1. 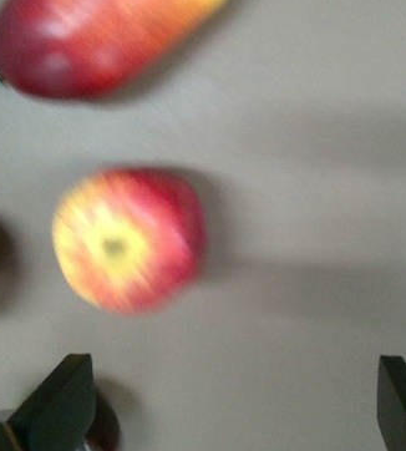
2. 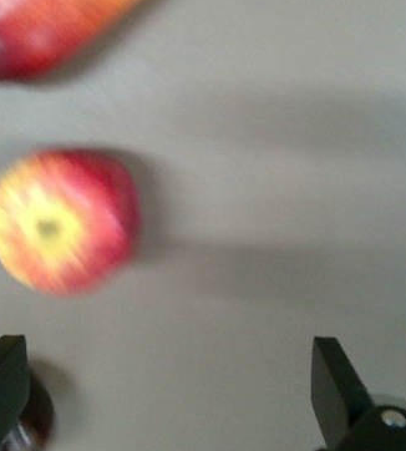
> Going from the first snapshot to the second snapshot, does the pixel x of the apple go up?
no
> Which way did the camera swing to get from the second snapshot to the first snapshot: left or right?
left
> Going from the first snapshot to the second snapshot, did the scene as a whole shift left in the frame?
yes
